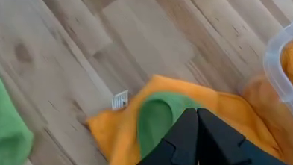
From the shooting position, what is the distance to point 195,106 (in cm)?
29.3

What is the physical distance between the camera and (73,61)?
0.35m

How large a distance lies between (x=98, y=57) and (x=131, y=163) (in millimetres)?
152

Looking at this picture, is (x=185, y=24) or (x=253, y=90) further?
(x=185, y=24)

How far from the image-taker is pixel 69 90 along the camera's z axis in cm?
34.4

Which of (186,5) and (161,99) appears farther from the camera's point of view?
(186,5)

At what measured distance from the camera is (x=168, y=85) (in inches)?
12.31

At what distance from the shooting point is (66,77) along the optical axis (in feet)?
1.14

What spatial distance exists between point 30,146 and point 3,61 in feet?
0.41

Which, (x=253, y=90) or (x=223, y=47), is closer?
(x=253, y=90)

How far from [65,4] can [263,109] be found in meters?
0.31

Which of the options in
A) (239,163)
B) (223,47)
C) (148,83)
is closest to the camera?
(239,163)

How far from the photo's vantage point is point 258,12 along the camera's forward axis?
1.174ft

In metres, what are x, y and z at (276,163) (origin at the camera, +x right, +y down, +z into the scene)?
(0.033, 0.021, 0.058)

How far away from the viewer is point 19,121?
31.5cm

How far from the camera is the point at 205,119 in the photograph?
3.52 inches

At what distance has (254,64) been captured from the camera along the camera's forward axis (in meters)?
0.34

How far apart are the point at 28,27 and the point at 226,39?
288mm

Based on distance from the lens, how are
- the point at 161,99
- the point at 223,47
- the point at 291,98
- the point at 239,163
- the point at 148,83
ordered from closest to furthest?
the point at 239,163
the point at 291,98
the point at 161,99
the point at 148,83
the point at 223,47

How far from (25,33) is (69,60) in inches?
2.92

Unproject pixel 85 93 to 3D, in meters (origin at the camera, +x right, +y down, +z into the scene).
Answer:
(-0.082, 0.014, 0.343)

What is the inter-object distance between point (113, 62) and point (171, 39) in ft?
0.29

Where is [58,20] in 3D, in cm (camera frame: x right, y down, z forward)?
(-12.5, -8.9, 36.3)
